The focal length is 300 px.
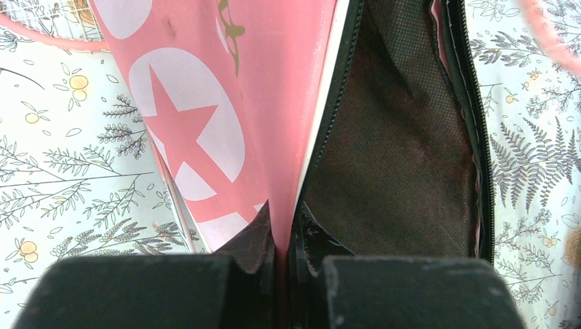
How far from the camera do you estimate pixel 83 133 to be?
22.7 cm

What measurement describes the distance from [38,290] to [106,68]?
0.812 feet

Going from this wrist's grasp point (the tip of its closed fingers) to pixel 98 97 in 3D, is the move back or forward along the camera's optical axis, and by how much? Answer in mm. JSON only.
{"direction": "forward", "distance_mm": 79}

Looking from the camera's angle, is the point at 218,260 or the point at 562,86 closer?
the point at 218,260

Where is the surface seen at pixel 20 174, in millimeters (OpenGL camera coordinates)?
(-203, -5, -218)

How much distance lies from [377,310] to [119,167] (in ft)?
0.817

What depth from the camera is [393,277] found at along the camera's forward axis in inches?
1.28

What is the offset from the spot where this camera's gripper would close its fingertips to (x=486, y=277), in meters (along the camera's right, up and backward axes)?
(0.024, 0.006, 0.116)

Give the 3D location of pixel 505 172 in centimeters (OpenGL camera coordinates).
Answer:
(22.4, -0.5, -30.6)

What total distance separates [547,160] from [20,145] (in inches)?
19.37

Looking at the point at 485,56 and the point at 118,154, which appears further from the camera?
the point at 485,56

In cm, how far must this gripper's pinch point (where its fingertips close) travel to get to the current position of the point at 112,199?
16.2

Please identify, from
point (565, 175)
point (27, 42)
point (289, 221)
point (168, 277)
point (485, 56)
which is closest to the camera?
point (168, 277)

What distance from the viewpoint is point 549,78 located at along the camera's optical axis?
12.52 inches

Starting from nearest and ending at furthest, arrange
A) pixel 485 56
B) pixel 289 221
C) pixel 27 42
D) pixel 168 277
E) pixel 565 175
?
pixel 168 277 → pixel 289 221 → pixel 27 42 → pixel 485 56 → pixel 565 175

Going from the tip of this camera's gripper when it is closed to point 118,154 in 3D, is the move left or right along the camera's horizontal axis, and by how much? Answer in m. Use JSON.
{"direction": "left", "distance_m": 0.135}

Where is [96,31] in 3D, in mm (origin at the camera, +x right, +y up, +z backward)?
(-153, 107, -228)

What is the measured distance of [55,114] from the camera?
0.223 metres

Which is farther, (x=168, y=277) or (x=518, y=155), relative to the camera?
(x=518, y=155)

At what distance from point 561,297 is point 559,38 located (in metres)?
0.285

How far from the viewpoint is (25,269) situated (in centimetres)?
21.9

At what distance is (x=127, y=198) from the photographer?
0.233 m

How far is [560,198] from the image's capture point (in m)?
0.321

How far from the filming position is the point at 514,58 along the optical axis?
0.309 m

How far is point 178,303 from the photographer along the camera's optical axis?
31 mm

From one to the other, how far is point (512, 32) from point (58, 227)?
1.512ft

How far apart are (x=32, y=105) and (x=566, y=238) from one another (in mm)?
526
